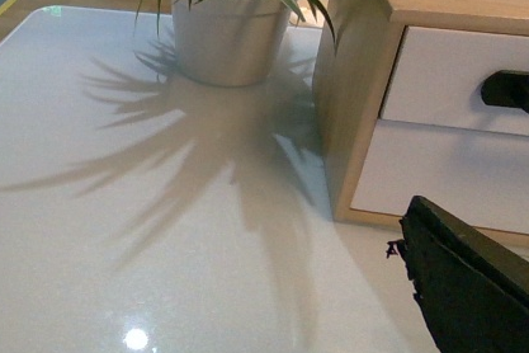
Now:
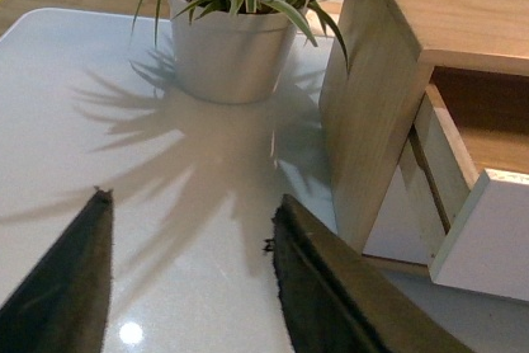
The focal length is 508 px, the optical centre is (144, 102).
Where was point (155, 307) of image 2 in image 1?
[160, 256]
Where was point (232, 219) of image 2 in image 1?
[231, 183]
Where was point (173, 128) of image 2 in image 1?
[175, 108]
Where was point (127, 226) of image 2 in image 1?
[133, 191]
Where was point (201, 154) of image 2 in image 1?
[201, 130]
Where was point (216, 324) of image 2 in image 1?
[216, 270]
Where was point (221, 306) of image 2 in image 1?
[221, 255]
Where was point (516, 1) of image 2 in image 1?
out of view
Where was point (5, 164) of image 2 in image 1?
[19, 140]
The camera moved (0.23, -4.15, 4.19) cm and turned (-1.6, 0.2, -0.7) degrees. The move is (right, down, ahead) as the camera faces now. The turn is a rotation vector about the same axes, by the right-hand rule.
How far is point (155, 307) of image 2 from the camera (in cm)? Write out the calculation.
In image 1: (160, 256)
Lens distortion: small
With the camera's turn undone = (160, 256) rotated by (1.6, -0.2, 0.7) degrees = (156, 241)
Shift in y = 241 - 307 = -66 px
Pixels from centre = 241 - 102 = 139 px
Depth = (focal length * move down - pixels from centre * move ahead) / shift = (508 * (-4.15) - 139 * 4.19) / (-66) = (-2108.2 - 582.41) / (-66) = -2690.61 / (-66) = 40.8 cm
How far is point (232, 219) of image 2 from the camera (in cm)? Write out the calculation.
In image 1: (231, 183)
Lens distortion: small
With the camera's turn undone = (231, 183) rotated by (1.6, -0.2, 0.7) degrees = (228, 170)
Shift in y = 170 - 219 = -49 px
Pixels from centre = 170 - 102 = 68 px
Depth = (focal length * move down - pixels from centre * move ahead) / shift = (508 * (-4.15) - 68 * 4.19) / (-49) = (-2108.2 - 284.92) / (-49) = -2393.12 / (-49) = 48.8 cm
